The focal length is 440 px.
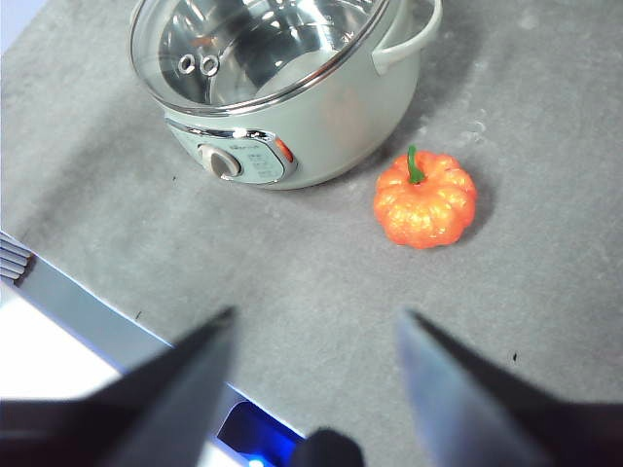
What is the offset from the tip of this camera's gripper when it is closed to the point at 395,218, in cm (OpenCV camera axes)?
(6.1, -3.7, 21.5)

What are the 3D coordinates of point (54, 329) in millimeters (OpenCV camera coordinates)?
(-284, 105, 474)

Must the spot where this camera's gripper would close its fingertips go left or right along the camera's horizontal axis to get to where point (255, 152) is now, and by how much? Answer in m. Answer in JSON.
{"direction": "left", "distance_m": 0.052}

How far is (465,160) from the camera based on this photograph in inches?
15.85

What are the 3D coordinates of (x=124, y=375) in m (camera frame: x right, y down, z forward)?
(-0.039, 0.028, 0.088)

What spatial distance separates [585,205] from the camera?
0.353 meters

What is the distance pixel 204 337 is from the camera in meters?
0.105

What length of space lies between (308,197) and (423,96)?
15.6cm

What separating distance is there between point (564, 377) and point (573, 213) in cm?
12.9

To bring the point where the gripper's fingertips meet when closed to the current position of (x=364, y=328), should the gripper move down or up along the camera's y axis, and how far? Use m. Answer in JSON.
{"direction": "down", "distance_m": 0.055}

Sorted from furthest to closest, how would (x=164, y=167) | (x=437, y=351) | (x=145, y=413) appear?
(x=164, y=167)
(x=437, y=351)
(x=145, y=413)

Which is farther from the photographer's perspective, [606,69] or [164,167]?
[164,167]

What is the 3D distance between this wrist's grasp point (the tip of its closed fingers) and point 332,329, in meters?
0.250

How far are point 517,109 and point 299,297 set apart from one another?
26.4cm

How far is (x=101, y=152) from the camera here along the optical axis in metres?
0.564

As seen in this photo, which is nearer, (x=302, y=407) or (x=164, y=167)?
(x=302, y=407)

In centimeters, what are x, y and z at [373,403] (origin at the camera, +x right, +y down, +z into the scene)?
(4.2, 13.4, 34.3)

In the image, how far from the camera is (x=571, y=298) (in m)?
0.328

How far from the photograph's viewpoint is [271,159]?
14.29 inches

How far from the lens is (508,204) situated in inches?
14.68

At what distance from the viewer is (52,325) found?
0.478 metres

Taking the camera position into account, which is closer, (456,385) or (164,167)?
(456,385)

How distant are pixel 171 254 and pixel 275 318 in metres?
0.144

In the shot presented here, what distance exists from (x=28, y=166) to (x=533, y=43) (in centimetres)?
63.3

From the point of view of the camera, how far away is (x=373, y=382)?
1.145 ft

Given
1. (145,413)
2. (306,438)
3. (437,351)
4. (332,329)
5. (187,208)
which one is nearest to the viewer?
(145,413)

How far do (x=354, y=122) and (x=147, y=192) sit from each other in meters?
0.276
